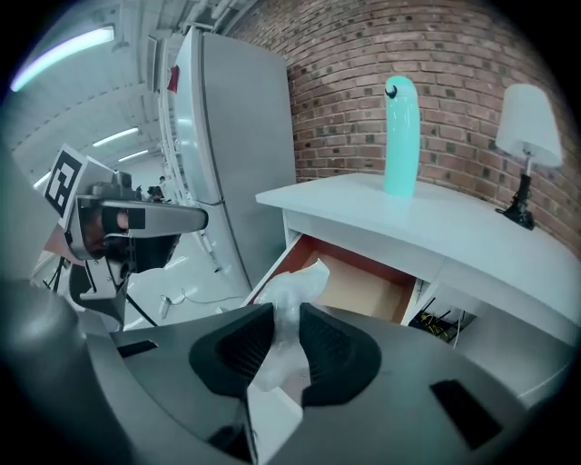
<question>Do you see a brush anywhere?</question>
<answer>nope</answer>
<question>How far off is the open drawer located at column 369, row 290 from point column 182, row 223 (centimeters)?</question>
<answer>37.8</answer>
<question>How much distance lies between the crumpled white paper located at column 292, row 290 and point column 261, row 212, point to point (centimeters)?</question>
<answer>61.9</answer>
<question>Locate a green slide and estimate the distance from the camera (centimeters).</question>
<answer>no green slide visible</answer>
